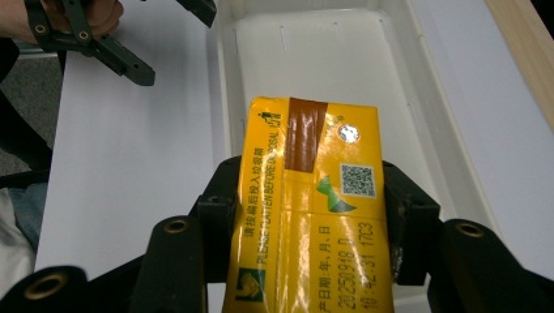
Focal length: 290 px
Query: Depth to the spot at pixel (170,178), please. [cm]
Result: ~26.3 centimeters.
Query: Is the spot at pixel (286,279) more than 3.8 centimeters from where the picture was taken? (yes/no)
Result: Yes.
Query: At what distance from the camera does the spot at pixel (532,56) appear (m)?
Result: ~0.335 meters.
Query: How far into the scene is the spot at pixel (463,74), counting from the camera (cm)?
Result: ~31.5 centimeters.
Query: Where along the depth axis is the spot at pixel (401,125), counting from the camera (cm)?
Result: ~28.7 centimeters.
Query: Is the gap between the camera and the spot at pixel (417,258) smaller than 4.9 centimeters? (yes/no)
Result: No.
